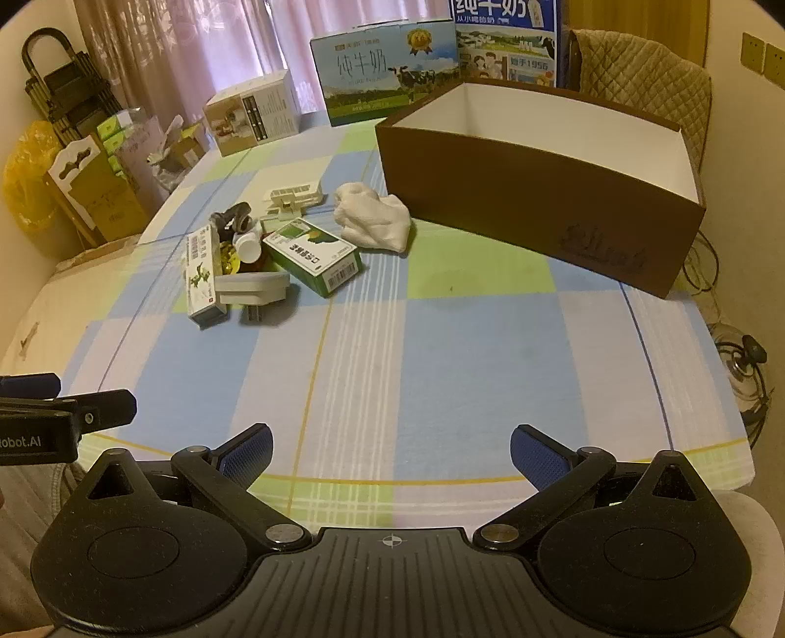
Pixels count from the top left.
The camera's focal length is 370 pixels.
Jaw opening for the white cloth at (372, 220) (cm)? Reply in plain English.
From the image, the width of the white cloth at (372, 220) is estimated at 8.4 cm.

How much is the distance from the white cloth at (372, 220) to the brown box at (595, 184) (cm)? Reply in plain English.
distance from the white cloth at (372, 220) to the brown box at (595, 184) is roughly 22.4 cm

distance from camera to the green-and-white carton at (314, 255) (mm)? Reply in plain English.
The green-and-white carton at (314, 255) is at a depth of 360 mm.

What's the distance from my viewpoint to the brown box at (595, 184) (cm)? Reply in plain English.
Along the camera's viewing axis, the brown box at (595, 184) is 26.2 cm out.

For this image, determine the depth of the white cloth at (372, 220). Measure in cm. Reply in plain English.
The white cloth at (372, 220) has a depth from the camera of 36.9 cm.

